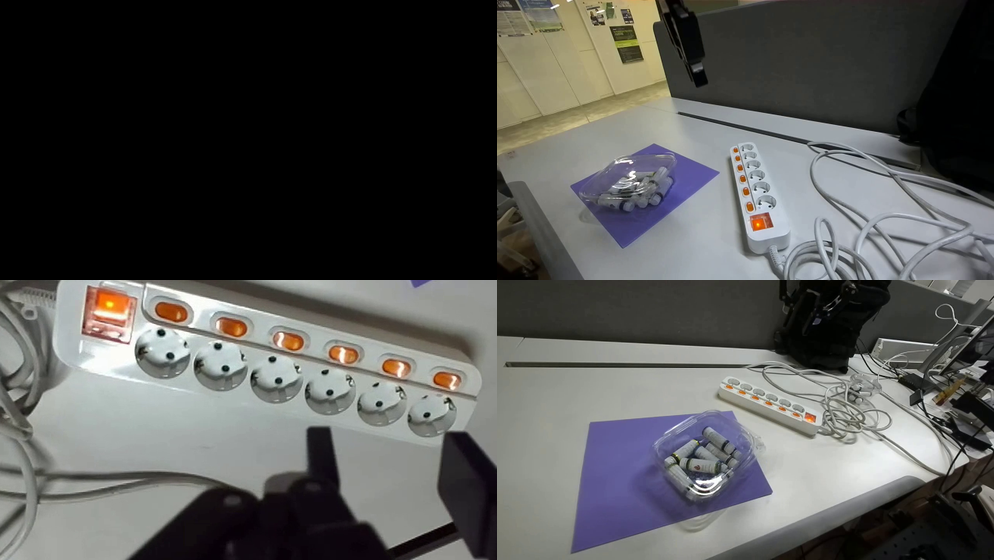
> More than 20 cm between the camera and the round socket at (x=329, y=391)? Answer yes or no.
yes
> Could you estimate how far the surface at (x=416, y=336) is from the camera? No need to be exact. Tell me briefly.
That's 42 cm.
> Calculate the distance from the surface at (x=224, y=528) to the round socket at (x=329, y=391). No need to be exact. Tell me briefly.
Around 32 cm, point to point.
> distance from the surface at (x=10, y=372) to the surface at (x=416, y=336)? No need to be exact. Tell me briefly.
32 cm or so.
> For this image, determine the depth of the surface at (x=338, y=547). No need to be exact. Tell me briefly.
10 cm, roughly.
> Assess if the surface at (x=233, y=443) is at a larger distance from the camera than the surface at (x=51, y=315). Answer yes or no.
yes
